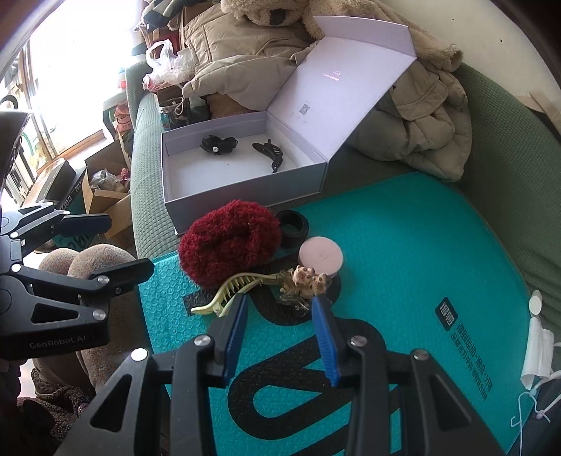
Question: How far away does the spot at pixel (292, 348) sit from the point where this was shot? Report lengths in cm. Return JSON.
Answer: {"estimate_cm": 19.9}

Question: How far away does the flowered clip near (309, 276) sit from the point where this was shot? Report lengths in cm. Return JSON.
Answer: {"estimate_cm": 19.9}

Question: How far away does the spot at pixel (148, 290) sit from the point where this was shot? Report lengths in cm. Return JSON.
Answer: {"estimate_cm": 21.6}

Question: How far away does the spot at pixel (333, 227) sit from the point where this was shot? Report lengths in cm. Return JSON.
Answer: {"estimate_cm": 29.1}

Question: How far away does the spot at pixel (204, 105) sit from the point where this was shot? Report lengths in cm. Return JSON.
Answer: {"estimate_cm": 48.6}

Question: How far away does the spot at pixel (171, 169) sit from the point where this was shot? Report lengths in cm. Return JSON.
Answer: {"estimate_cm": 35.4}

